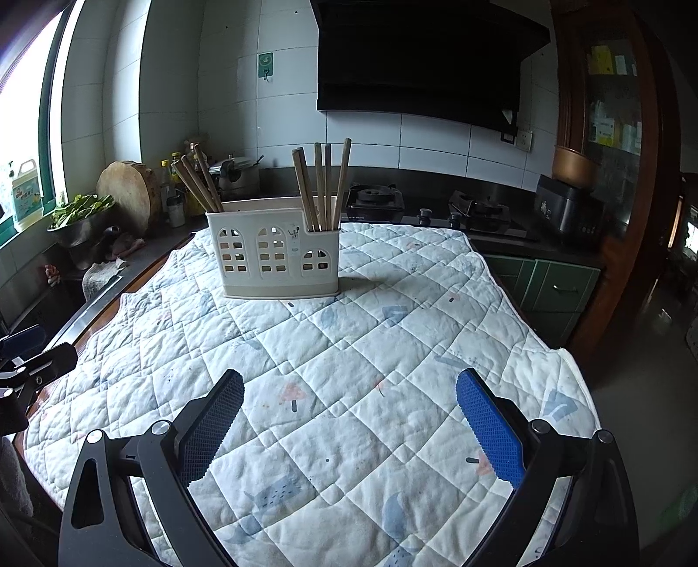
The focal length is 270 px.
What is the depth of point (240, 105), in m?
0.966
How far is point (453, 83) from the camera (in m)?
0.809
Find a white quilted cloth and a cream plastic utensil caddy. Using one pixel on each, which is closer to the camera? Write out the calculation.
White quilted cloth: at (364, 475), depth: about 19.7 cm
Cream plastic utensil caddy: at (267, 254), depth: about 37.9 cm
Compare the depths: 19.7 < 37.9
Closer: white quilted cloth
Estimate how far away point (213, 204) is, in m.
0.330
